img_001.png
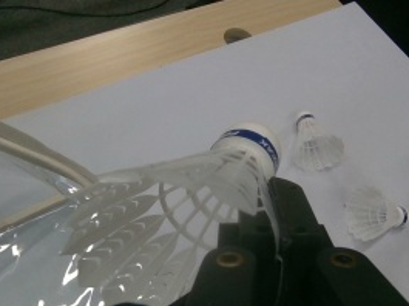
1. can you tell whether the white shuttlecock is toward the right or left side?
right
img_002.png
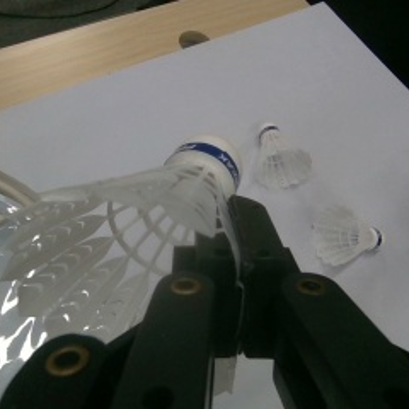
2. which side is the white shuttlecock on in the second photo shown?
right
